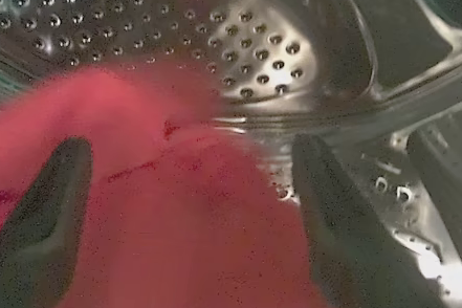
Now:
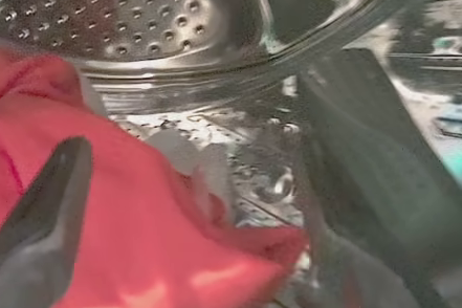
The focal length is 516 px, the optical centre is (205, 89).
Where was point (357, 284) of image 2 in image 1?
on the gripper
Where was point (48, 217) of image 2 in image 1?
on the gripper
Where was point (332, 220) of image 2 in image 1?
on the gripper
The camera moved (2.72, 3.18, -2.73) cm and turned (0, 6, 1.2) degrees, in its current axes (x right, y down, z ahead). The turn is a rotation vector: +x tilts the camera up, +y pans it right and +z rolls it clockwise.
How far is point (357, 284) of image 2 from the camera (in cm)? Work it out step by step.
Match in image 1: it moves with the camera, so can't triangulate
Depth by eye ~ 7.3 cm
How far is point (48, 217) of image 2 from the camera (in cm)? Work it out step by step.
Match in image 1: it moves with the camera, so can't triangulate
Depth by eye ~ 8.5 cm
